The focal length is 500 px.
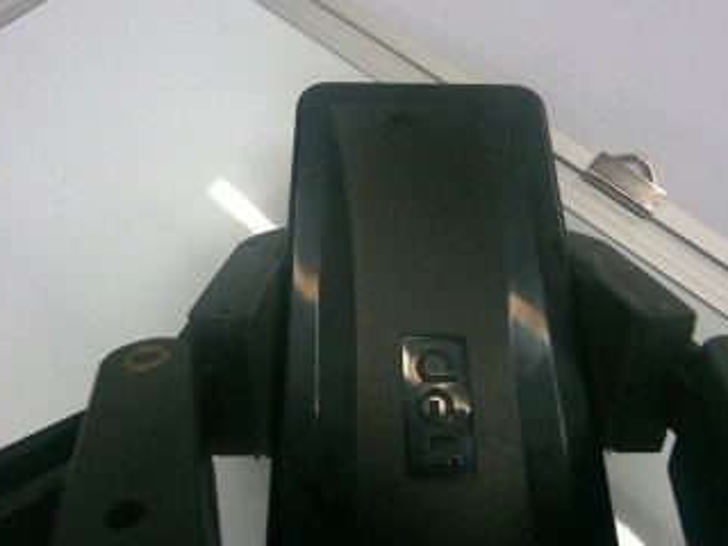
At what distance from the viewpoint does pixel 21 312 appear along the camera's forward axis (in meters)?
0.106

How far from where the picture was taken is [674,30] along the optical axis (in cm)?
15.0

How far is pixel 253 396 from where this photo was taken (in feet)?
0.240

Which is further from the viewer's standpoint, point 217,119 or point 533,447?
point 217,119

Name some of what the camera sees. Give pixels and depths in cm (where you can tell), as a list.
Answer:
- small metal hanger clip (626, 178)
- black whiteboard eraser (426, 308): 8.2 cm

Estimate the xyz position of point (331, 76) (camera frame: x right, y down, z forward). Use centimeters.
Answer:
(-0.9, -5.3, 13.4)

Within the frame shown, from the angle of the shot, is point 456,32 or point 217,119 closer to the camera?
point 217,119

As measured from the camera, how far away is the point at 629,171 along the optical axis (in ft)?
0.377

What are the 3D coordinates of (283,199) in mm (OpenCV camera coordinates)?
(-19, -18, 119)

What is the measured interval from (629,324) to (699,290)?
5.3 cm

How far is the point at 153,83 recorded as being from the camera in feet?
0.432

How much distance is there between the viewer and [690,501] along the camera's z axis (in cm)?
6.5

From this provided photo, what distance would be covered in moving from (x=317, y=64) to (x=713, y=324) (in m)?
0.117

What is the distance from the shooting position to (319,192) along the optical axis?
94 mm

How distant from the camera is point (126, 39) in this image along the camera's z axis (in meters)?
0.138

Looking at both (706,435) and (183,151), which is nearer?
(706,435)
